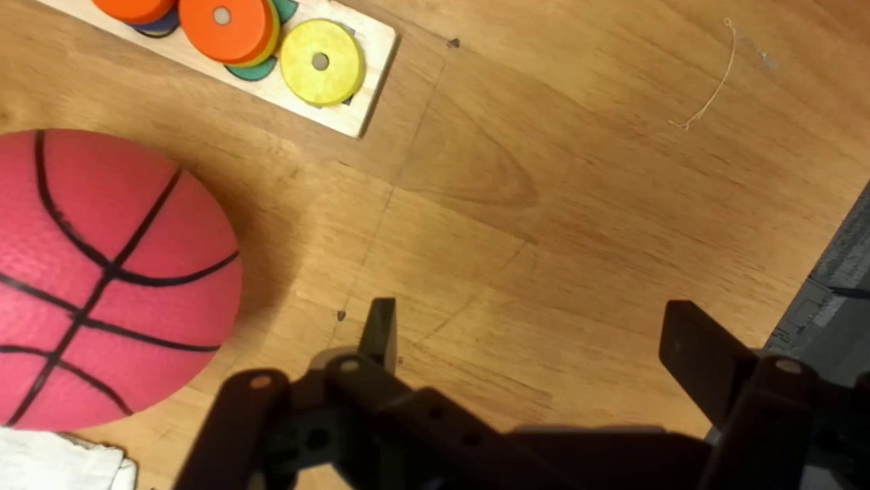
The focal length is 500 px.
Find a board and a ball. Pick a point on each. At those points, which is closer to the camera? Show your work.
Board: pixel (376, 51), depth ~ 22.8 cm
Ball: pixel (109, 286), depth ~ 16.0 cm
Compare the depths: 16.0 < 22.8
Answer: ball
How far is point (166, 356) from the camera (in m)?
0.178
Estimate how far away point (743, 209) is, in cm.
26.4
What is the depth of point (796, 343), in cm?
135.2
